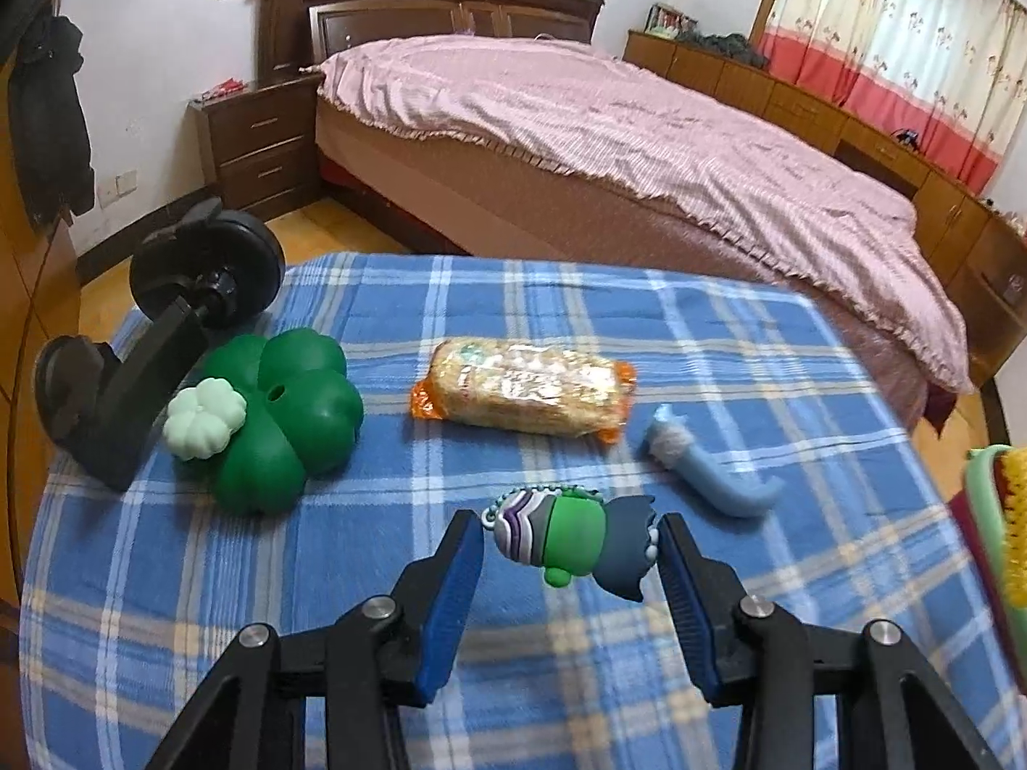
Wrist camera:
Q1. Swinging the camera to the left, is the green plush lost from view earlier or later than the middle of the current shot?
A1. later

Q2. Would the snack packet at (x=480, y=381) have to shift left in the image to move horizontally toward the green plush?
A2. yes

